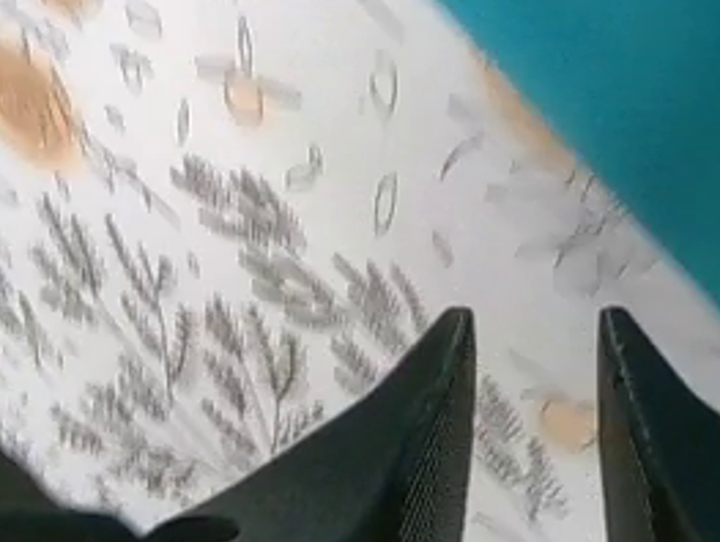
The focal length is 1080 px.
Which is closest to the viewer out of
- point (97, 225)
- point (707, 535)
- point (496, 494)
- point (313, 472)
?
point (707, 535)

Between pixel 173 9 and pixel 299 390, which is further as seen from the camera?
pixel 299 390

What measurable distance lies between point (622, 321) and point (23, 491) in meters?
0.253

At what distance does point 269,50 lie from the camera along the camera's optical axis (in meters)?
0.203

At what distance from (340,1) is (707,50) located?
68 mm

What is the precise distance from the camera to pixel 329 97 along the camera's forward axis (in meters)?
0.200

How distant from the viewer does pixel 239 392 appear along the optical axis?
0.262m

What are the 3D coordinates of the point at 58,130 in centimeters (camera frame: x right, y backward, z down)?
(-6.5, -24.9, -3.1)

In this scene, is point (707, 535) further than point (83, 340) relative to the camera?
No

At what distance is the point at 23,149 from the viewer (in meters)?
0.260

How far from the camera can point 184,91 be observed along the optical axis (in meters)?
0.221

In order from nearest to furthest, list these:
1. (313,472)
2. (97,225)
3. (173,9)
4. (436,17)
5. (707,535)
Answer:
(707,535)
(313,472)
(436,17)
(173,9)
(97,225)

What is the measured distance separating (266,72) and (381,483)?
13.0 centimetres

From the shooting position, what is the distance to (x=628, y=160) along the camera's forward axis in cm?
16.6

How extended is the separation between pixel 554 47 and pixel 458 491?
7.0 centimetres

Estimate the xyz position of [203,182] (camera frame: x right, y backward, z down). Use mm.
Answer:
(-32, -231, -19)

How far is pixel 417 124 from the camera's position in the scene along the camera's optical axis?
0.630 feet

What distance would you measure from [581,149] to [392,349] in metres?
0.071

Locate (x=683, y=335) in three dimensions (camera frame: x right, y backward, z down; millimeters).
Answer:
(56, -183, 11)

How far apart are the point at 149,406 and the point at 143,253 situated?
0.159 feet

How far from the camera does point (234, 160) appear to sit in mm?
222

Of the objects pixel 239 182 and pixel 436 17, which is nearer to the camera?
pixel 436 17

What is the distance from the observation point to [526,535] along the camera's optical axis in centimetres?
23.2
